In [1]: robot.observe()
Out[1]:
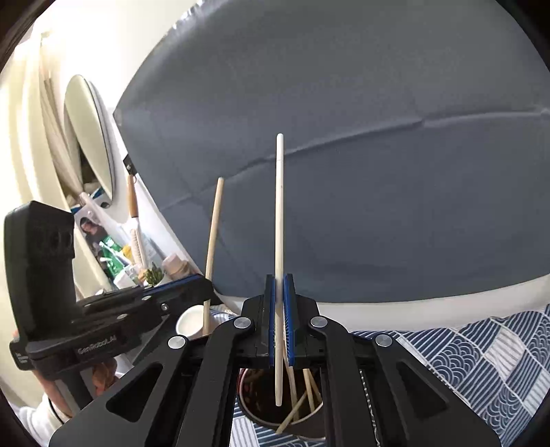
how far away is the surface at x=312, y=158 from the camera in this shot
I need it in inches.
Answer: 10.2
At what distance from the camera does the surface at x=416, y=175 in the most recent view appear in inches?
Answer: 8.2
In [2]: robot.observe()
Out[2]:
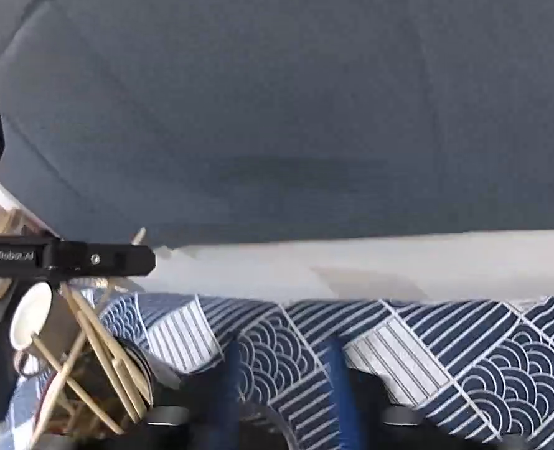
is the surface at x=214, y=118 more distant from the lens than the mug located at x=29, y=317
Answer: No.
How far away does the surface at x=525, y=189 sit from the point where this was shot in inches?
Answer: 9.5
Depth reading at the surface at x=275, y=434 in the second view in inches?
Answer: 10.4
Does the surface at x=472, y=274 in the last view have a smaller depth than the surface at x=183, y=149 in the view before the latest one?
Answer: Yes.
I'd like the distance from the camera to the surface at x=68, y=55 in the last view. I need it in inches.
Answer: 9.5
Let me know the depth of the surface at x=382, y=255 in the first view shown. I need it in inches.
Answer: 11.6
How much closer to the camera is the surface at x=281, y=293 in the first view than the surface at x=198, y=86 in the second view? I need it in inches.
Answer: 5.2
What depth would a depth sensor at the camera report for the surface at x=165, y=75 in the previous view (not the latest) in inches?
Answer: 10.4
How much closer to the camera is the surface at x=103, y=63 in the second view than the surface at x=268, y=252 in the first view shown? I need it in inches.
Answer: 6.2
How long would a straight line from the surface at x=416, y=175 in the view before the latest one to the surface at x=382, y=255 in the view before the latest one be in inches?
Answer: 5.4
